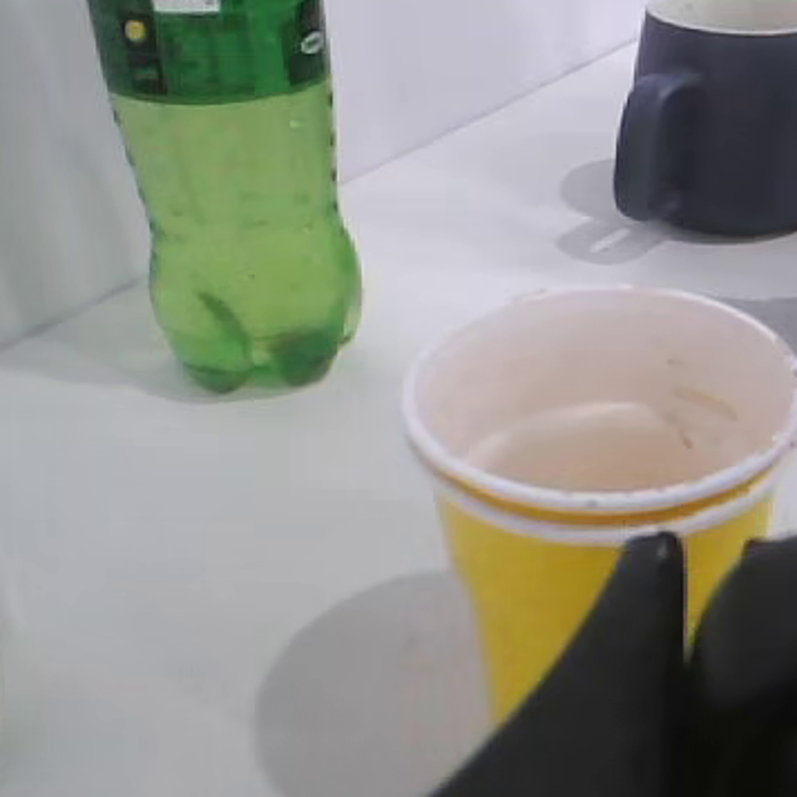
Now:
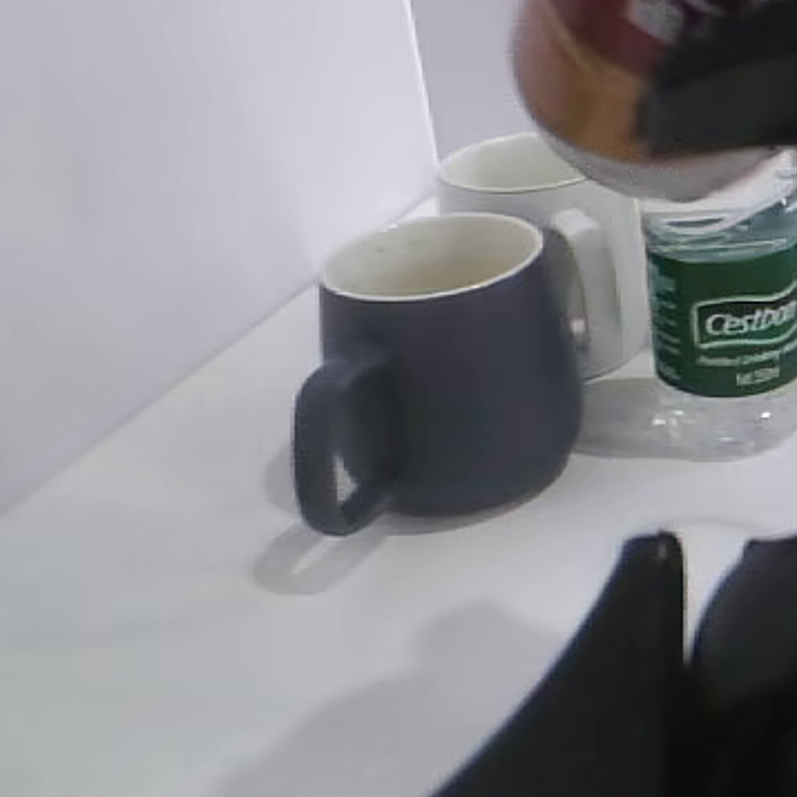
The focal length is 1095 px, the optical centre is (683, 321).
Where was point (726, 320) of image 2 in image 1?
out of view
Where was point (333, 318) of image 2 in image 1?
[655, 44]
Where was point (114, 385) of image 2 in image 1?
[440, 100]
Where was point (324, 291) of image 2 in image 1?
[651, 20]
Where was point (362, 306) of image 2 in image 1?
[684, 35]
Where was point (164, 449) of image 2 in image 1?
[476, 156]
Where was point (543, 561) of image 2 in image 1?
[792, 277]
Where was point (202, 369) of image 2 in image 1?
[500, 108]
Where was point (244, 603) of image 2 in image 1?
[551, 263]
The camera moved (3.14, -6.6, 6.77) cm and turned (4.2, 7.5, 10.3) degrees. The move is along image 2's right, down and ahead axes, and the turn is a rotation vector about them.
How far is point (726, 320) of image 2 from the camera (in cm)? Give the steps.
Match in image 1: out of view, so can't triangulate
Estimated depth ≈ 37.7 cm
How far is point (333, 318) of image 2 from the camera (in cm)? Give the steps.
Match in image 1: (655, 44)
Lens distortion: small
With the camera's turn undone = (655, 44) rotated by (-4.2, -7.5, -10.3) degrees = (470, 147)
Shift in y = 147 − 318 = -171 px
Pixels from centre = 147 − 321 = -174 px
Depth = (focal length × move down − pixels from centre × move ahead) / shift = (1095 × (-6.6) − (-174) × 6.77) / (-171) = (-7227 − (-1177.98)) / (-171) = -6049.02 / (-171) = 35.4 cm
